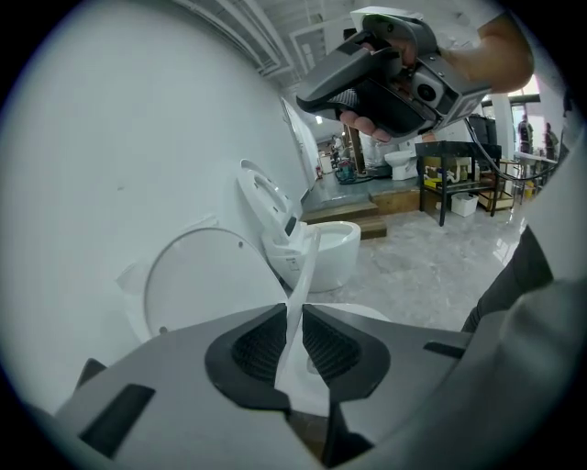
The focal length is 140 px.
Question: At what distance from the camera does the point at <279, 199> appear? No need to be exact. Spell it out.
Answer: Ninety-eight centimetres.

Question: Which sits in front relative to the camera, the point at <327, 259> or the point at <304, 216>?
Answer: The point at <327, 259>.

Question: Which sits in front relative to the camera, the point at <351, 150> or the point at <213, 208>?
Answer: The point at <213, 208>.

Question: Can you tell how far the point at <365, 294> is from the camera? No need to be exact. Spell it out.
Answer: Eighty-five centimetres.

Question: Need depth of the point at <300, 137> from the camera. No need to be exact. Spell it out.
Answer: Two hundred eighty-four centimetres.

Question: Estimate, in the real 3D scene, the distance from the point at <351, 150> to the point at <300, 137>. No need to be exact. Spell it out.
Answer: One hundred forty-five centimetres.

